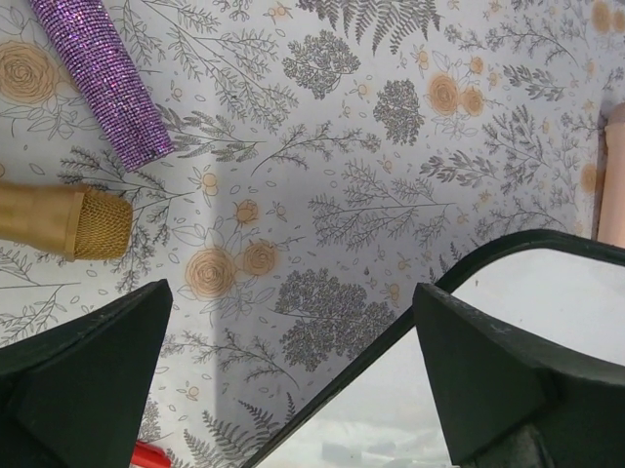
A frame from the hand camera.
What distance is there between the surface at column 101, row 66 and the surface at column 479, row 203?
Answer:
14.8 inches.
Quick one: the surface at column 101, row 66 or the surface at column 159, row 210, which is farther out from the camera?
Answer:
The surface at column 159, row 210.
Tell me the distance between the camera and the surface at column 590, row 155.
Answer:
21.4 inches.
Does the surface at column 502, row 292 lie beyond 3 inches of the camera? True or false?
Answer:
True.
Judging by depth only, is the surface at column 479, row 203 nearer to the viewer than the surface at column 163, row 303? True or false?
Answer:
False.
